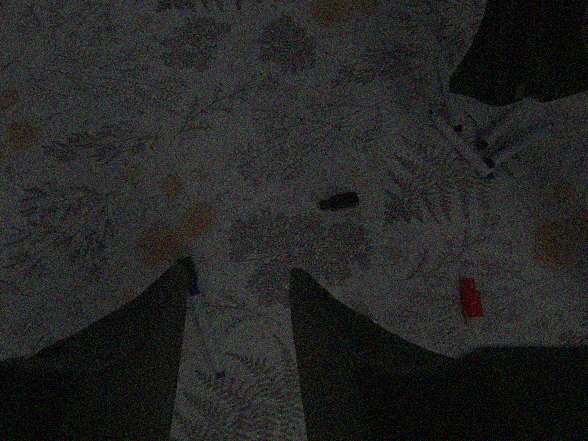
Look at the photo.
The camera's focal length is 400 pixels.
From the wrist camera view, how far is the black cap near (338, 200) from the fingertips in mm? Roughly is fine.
223 mm
